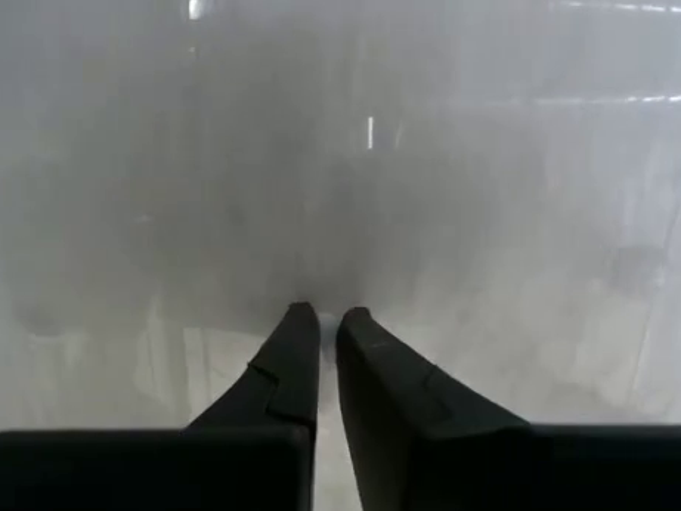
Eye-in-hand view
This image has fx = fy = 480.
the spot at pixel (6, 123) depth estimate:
9 centimetres
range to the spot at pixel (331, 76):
9 centimetres
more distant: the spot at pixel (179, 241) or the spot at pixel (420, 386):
the spot at pixel (179, 241)
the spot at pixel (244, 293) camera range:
11 centimetres
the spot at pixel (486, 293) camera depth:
12 centimetres
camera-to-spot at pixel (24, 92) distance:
8 centimetres
